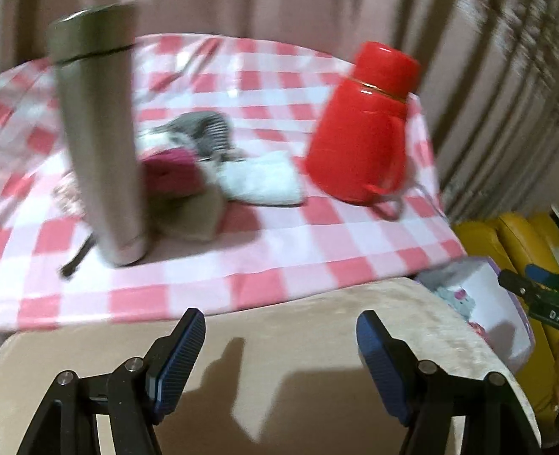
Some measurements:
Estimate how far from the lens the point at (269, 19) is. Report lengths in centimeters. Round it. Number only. 53
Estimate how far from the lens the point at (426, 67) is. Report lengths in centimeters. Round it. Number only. 61
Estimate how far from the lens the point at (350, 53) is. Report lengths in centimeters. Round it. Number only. 61
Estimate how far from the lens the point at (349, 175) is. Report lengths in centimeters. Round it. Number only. 34
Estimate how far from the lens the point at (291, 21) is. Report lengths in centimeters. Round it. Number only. 54
